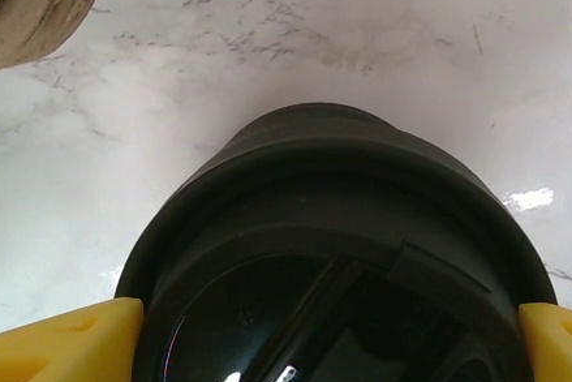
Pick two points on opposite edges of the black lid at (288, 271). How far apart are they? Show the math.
True size ≈ 7.8 cm
Edges: (124, 271), (543, 271)
Size in the image = 543 - 124 = 419 px
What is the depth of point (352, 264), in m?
0.080
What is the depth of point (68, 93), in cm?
18.9
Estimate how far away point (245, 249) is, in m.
0.079
